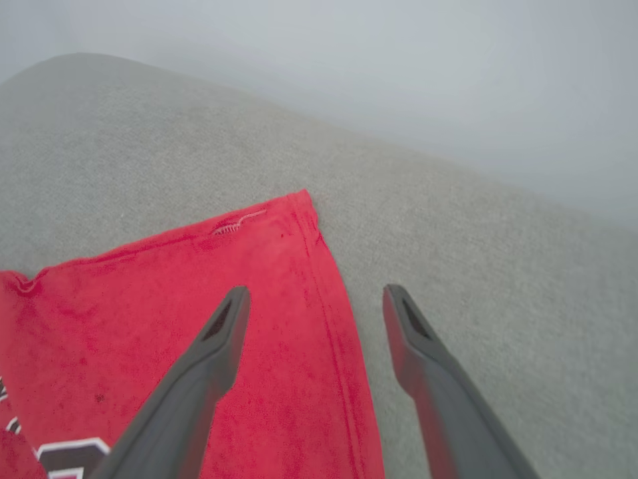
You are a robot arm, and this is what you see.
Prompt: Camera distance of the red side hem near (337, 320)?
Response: Approximately 22.7 centimeters.

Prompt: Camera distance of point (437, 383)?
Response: Approximately 7.6 centimeters.

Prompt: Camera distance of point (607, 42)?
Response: Approximately 29.9 centimeters.

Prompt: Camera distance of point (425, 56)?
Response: Approximately 38.8 centimeters.

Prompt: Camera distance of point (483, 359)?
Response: Approximately 21.8 centimeters.

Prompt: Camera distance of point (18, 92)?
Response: Approximately 41.3 centimeters.

